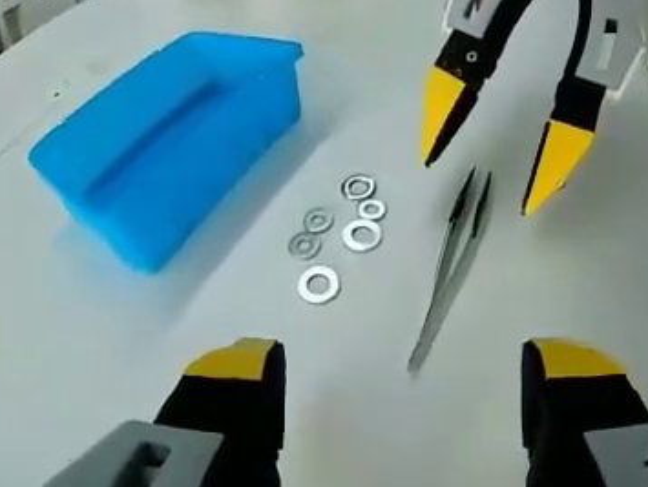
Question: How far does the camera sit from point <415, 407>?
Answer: It's 0.139 meters away.

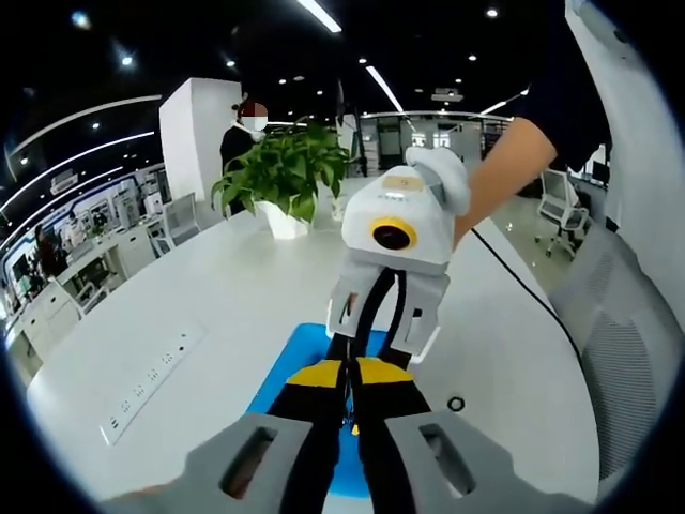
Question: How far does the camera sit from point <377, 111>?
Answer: It's 4.898 meters away.

